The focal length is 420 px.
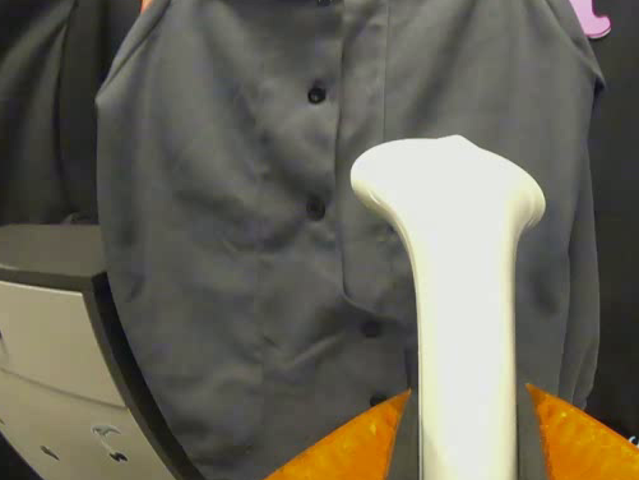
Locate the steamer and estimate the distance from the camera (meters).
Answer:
[458,351], 0.121 meters

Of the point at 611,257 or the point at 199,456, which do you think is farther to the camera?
the point at 611,257

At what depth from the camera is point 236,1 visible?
0.325 m

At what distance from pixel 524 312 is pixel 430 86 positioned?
8.51 inches

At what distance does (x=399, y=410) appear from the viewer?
0.127m

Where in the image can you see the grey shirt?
(253, 198)

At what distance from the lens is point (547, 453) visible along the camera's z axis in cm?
8.6

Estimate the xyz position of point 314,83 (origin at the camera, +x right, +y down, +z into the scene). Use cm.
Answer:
(-1.1, -13.9, 31.1)

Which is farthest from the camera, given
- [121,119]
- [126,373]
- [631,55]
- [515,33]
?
[631,55]

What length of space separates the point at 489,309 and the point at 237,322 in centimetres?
26.4

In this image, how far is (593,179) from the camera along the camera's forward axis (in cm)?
85.7

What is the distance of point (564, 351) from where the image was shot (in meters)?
0.305

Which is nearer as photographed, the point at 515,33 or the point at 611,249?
the point at 515,33

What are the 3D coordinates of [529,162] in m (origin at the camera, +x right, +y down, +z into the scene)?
(0.150, -0.066, 0.271)

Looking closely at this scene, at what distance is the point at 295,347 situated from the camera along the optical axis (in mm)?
342

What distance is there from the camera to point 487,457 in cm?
9.4

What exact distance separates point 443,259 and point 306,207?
0.195m

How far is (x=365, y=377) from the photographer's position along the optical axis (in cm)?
32.9

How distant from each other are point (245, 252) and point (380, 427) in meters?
0.246
